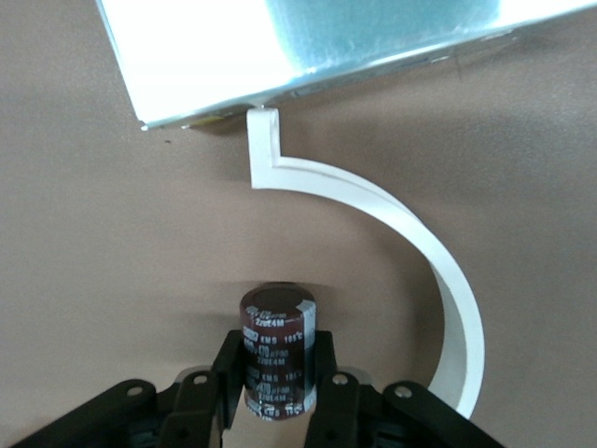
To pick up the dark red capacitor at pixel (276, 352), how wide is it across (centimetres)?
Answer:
2.6
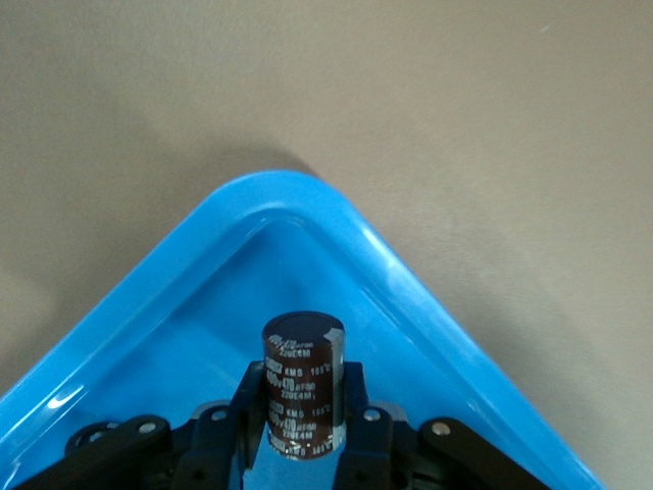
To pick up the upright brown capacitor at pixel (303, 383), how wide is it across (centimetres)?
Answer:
2.6
